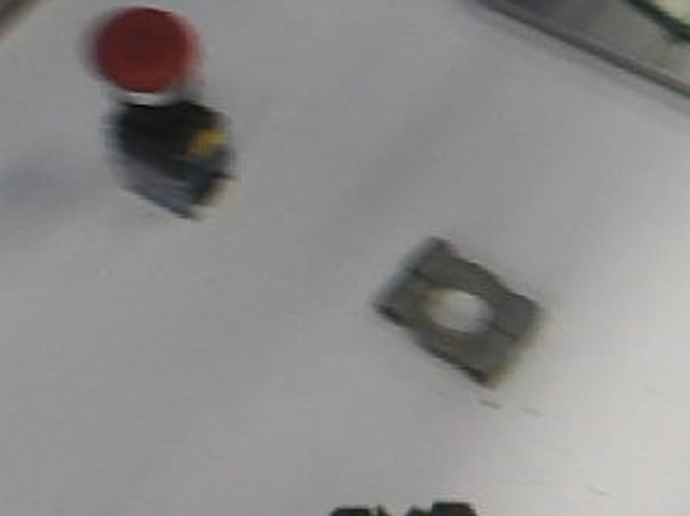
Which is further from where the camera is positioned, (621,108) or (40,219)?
(621,108)

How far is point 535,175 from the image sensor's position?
479 mm

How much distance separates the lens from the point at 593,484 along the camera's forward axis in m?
0.394

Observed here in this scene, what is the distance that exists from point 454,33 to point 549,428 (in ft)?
0.679

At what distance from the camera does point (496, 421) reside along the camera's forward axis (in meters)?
0.410

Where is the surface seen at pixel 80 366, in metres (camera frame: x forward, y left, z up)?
(0.428, 0.098, -0.040)

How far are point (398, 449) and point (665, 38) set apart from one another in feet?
0.796

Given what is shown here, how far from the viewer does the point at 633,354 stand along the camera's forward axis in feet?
1.394

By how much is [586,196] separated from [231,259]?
149 mm

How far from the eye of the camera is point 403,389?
419 mm

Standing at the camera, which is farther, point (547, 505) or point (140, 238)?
point (140, 238)

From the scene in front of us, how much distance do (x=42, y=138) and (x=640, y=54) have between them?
26.5 centimetres

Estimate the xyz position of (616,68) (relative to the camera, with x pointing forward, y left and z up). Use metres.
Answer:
(0.515, -0.123, 0.085)

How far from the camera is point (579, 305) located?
43.9 cm

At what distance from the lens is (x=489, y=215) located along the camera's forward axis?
0.467m

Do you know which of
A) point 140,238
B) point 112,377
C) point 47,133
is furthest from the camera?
point 47,133

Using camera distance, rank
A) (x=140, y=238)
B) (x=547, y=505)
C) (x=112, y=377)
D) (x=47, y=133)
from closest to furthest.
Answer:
(x=547, y=505), (x=112, y=377), (x=140, y=238), (x=47, y=133)

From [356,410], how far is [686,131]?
0.197 metres

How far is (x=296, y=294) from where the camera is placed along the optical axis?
1.459 ft

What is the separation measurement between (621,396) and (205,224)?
0.585 feet

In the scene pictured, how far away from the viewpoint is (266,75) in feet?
1.688

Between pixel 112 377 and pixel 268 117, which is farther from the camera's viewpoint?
pixel 268 117

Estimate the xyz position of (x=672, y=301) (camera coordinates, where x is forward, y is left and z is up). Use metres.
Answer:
(0.440, -0.128, -0.017)
